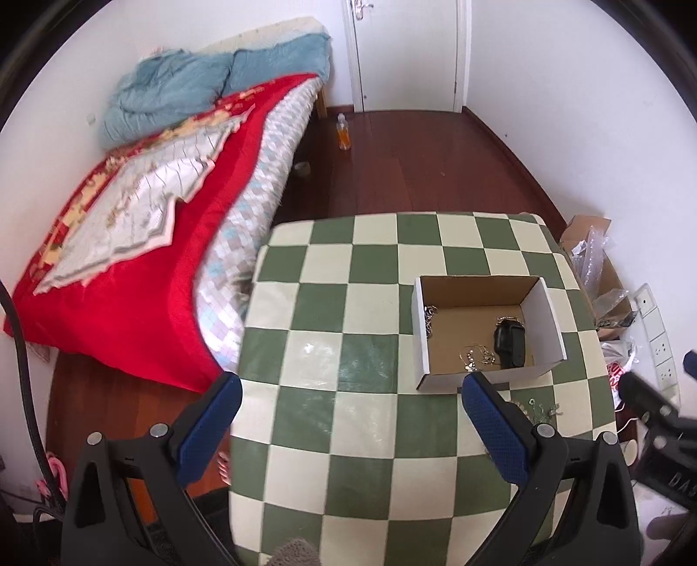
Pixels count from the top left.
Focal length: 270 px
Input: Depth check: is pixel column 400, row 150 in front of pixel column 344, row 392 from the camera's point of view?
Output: nope
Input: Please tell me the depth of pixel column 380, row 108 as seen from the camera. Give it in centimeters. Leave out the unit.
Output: 180.1
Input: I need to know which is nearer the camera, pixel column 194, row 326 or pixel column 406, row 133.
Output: pixel column 194, row 326
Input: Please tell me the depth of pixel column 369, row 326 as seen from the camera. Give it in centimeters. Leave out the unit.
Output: 35.2
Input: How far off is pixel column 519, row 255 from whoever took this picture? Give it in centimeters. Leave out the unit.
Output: 39.0
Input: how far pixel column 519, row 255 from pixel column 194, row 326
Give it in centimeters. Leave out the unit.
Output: 54.7
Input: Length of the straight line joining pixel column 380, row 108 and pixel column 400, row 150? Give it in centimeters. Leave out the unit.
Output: 79.8
